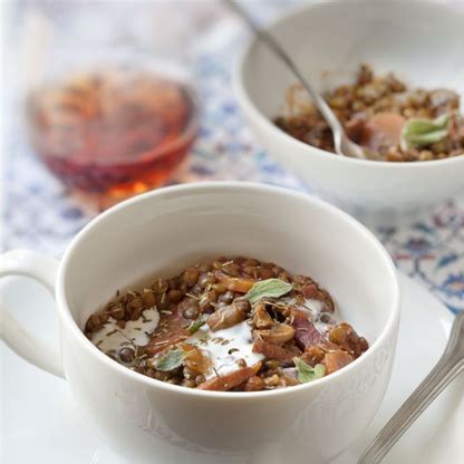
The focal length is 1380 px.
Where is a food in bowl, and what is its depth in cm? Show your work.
Location: (228, 328)
Edges: (85, 326), (366, 341)
Size in the image = √((366 - 85)² + (341 - 326)²) = 281 px
True size ≈ 9.5 cm
Depth = focal length · true size / size in the image = 1380 · 9.5 / 281 = 46.7 cm
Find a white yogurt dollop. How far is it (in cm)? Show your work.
Location: (127, 332)
Edges: (94, 344), (158, 320)
Size in the image = √((158 - 94)² + (344 - 320)²) = 68 px
True size ≈ 2.4 cm
Depth = focal length · true size / size in the image = 1380 · 2.4 / 68 = 48.7 cm
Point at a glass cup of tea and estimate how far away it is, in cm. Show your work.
Location: (113, 125)
Edges: (28, 132), (197, 118)
Size in the image = √((197 - 28)² + (132 - 118)²) = 170 px
True size ≈ 8.1 cm
Depth = focal length · true size / size in the image = 1380 · 8.1 / 170 = 65.8 cm
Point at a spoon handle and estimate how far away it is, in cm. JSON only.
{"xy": [446, 369], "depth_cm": 48.3}
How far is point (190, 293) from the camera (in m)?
0.49
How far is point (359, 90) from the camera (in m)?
0.66
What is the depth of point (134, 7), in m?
0.83
